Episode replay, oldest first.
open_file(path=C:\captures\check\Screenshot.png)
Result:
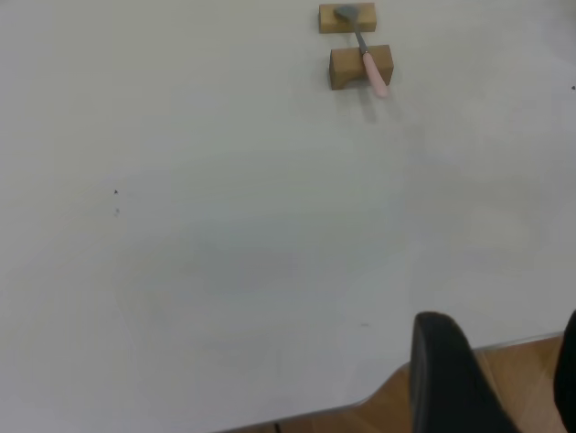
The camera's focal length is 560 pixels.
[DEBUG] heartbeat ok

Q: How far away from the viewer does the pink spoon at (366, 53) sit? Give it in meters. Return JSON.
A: {"value_m": 0.567}
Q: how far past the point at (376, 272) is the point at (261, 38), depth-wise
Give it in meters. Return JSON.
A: {"value_m": 0.127}
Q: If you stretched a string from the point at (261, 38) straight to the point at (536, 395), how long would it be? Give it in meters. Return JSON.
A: {"value_m": 1.033}
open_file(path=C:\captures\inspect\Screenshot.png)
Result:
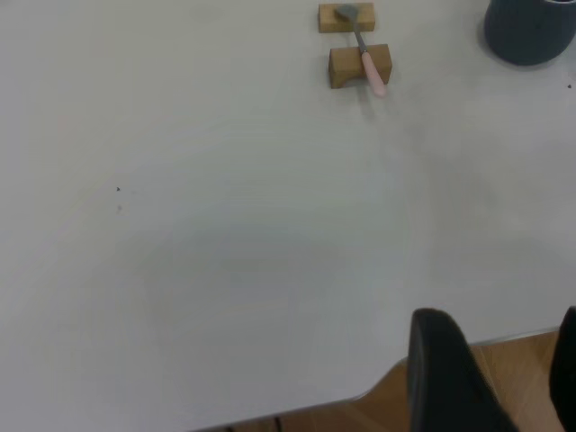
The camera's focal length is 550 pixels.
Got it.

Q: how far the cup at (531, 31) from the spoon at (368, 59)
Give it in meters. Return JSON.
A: {"value_m": 0.166}
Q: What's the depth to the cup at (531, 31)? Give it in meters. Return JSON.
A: {"value_m": 0.560}
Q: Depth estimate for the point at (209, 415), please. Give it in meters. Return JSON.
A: {"value_m": 0.446}
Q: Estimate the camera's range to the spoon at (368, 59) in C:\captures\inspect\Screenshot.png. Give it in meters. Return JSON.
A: {"value_m": 0.561}
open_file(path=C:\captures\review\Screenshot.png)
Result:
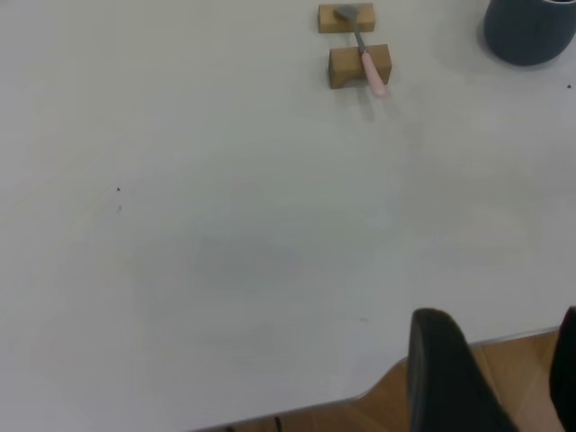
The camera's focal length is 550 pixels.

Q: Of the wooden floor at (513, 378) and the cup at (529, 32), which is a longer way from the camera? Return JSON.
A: {"value": "wooden floor"}
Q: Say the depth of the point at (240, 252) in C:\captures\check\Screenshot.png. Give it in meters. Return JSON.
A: {"value_m": 0.510}
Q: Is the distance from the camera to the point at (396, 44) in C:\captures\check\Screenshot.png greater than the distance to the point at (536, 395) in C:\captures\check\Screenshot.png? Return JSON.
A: {"value": false}
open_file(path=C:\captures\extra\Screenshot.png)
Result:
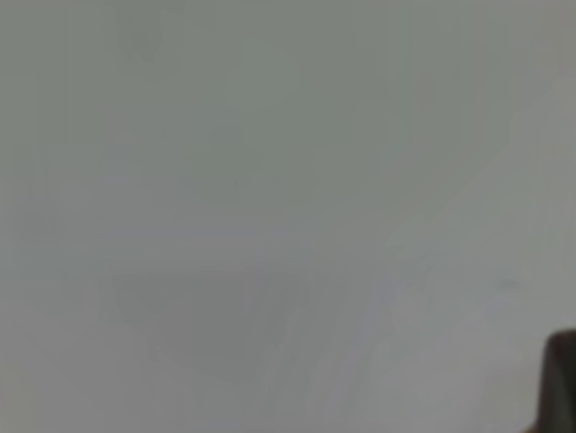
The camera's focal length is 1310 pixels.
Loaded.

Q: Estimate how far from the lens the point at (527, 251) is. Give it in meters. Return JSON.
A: {"value_m": 0.494}
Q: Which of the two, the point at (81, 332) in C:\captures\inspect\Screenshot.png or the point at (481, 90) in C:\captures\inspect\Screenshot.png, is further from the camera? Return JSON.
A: {"value": "point at (481, 90) in C:\\captures\\inspect\\Screenshot.png"}
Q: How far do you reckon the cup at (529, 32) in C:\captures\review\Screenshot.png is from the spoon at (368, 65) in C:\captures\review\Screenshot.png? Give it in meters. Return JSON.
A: {"value_m": 0.166}
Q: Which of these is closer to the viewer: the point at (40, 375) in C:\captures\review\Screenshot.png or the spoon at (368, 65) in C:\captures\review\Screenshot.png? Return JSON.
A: {"value": "point at (40, 375) in C:\\captures\\review\\Screenshot.png"}
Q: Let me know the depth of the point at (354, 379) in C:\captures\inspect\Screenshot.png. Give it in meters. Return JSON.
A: {"value_m": 0.458}
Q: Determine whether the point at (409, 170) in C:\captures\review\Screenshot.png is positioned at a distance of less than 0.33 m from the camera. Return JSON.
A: {"value": false}
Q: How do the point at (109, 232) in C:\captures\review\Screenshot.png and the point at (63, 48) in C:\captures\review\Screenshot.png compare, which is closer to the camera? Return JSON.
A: {"value": "point at (109, 232) in C:\\captures\\review\\Screenshot.png"}
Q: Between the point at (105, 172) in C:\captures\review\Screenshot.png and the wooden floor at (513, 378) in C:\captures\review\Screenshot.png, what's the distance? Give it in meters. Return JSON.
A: {"value_m": 1.073}
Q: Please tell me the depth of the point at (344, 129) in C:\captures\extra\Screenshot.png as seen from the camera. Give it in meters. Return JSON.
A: {"value_m": 0.504}
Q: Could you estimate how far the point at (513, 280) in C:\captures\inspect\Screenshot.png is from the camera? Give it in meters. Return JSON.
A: {"value_m": 0.496}
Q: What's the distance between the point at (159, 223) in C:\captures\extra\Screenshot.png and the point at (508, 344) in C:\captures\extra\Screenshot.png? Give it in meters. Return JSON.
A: {"value_m": 0.136}
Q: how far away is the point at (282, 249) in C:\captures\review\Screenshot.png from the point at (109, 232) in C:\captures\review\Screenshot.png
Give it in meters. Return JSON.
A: {"value_m": 0.163}
